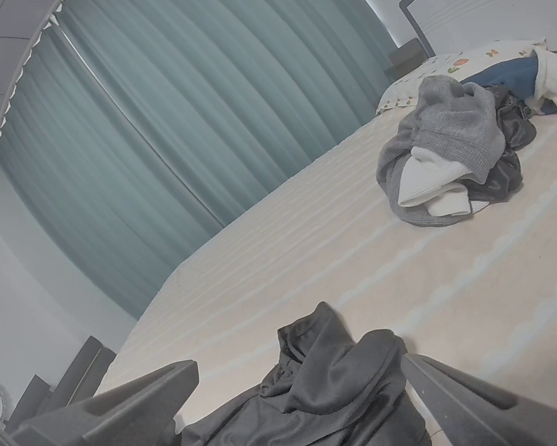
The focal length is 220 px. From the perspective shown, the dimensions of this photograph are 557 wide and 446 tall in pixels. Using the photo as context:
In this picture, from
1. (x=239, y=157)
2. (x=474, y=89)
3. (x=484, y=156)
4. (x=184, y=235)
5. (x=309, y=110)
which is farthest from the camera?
(x=184, y=235)

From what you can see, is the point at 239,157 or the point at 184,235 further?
the point at 184,235

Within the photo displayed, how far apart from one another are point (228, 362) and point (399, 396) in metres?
0.254

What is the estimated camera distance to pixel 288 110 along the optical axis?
1.346m

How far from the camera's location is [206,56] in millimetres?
1223

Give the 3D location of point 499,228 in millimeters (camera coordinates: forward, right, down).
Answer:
(171, 230, -2)

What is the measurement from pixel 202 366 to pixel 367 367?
12.18 inches

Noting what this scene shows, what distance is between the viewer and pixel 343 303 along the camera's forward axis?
0.817ft

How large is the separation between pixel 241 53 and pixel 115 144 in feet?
3.597

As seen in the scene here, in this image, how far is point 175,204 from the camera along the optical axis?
1.620 metres

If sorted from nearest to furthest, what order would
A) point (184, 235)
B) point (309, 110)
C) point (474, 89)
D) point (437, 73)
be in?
point (474, 89) < point (437, 73) < point (309, 110) < point (184, 235)

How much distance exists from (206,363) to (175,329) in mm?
284

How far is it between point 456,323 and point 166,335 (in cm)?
67.9

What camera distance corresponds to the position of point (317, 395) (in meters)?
0.144

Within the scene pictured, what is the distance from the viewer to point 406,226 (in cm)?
27.8

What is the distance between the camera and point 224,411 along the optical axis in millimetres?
201

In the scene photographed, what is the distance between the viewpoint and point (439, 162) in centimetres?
21.8

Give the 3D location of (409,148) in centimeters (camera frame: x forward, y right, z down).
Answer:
(29.4, 19.0, -11.5)

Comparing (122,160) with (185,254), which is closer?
(122,160)

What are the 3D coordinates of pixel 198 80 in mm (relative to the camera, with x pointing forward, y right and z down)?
(1283, -513, -916)

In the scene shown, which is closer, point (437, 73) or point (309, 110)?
point (437, 73)

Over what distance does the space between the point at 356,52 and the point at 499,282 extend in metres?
1.605

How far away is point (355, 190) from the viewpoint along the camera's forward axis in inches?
19.24
